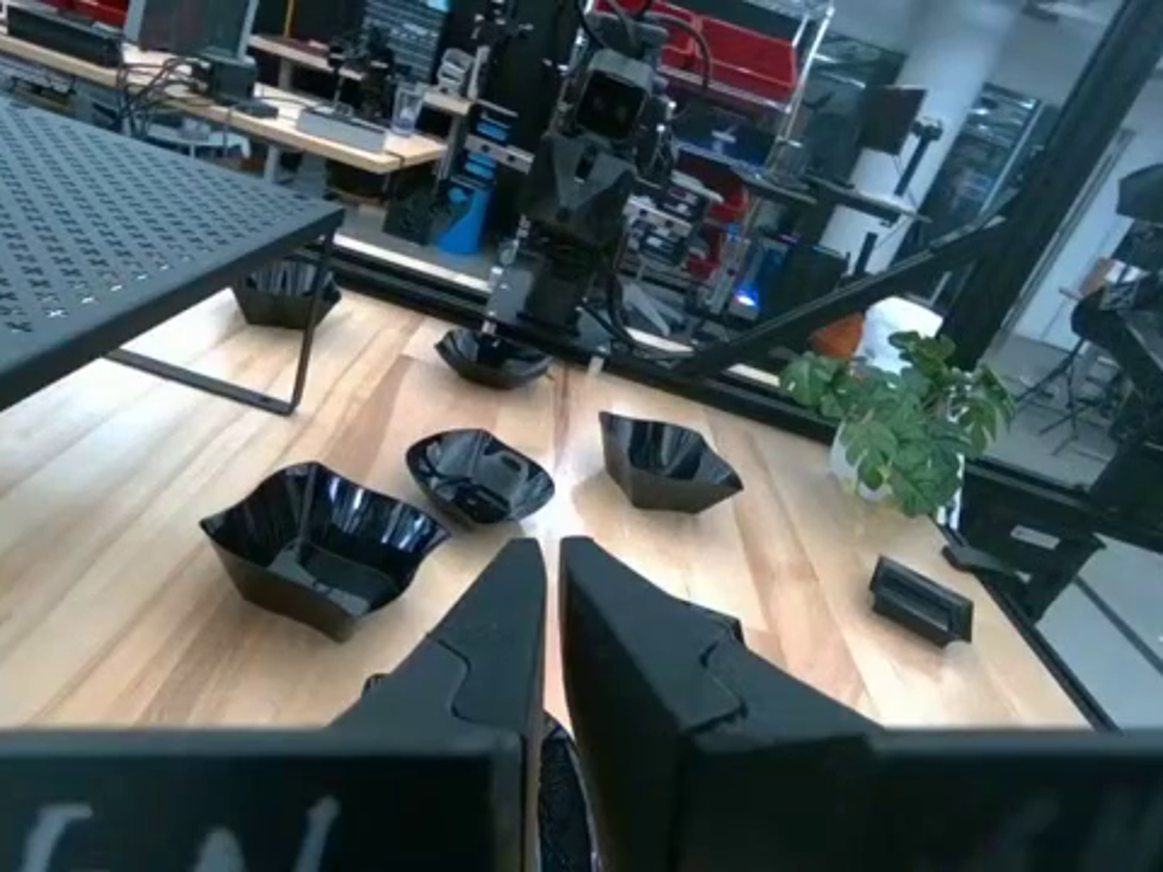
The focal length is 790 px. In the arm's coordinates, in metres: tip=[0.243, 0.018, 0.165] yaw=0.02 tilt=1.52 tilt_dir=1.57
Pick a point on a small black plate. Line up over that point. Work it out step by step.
Small black plate: at (485, 483)
Where the gripper would land: below the image
Offset right in the image: about 0.031 m
Offset up in the image: about 0.304 m
Image right, in the arm's axes = (cos(yaw), sin(yaw)) = (cos(0.02), sin(0.02)) = (1.000, 0.020)
Image up, in the arm's axes = (-sin(yaw), cos(yaw)) = (-0.020, 1.000)
Move = offset right * image right + offset up * image up = 0.031 * (1.000, 0.020) + 0.304 * (-0.020, 1.000) = (0.025, 0.305) m
New position = tip + move = (0.243, 0.018) + (0.025, 0.305) = (0.268, 0.323) m
Distance to move = sqrt(0.025^2 + 0.305^2) = 0.306 m
Lined up before moving (within 0.02 m)? 0.306 >= 0.02, so no
